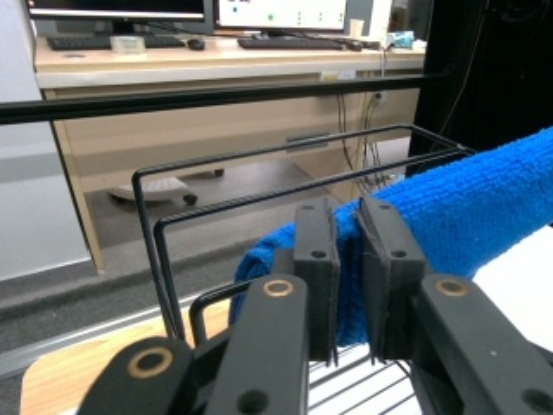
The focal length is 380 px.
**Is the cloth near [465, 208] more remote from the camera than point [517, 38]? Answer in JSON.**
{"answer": false}

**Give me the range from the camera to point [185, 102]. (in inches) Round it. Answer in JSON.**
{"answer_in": 39}

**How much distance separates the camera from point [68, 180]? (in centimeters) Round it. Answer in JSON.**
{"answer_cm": 126}

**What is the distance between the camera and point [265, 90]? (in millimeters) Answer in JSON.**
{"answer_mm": 1065}

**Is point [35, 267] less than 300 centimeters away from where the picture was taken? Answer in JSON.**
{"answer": true}

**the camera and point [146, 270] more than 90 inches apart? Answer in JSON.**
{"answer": false}

